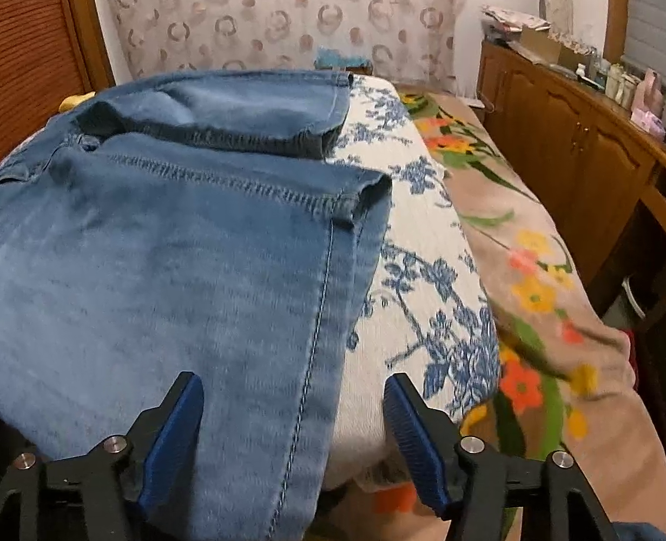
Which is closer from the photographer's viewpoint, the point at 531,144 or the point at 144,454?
the point at 144,454

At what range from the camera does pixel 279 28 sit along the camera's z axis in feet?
5.400

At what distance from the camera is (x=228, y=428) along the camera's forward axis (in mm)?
113

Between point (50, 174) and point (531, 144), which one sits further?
point (531, 144)

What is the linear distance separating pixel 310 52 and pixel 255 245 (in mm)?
2088

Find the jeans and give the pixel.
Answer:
[133,270]

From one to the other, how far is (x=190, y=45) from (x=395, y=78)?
4.356 ft

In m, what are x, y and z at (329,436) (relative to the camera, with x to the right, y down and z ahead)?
(0.000, 0.062, 0.115)

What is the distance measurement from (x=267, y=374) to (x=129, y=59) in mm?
2550

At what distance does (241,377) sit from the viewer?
0.128 m

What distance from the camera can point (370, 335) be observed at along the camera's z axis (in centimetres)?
15.0

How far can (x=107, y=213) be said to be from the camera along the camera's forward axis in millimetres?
199

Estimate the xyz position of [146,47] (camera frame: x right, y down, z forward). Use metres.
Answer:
(-1.183, -1.543, 1.629)

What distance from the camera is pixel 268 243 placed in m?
0.177

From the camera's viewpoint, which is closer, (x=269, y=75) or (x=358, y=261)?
(x=358, y=261)

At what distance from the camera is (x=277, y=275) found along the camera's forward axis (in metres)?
0.163

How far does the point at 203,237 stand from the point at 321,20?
2073mm

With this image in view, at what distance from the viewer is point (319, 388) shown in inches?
4.99
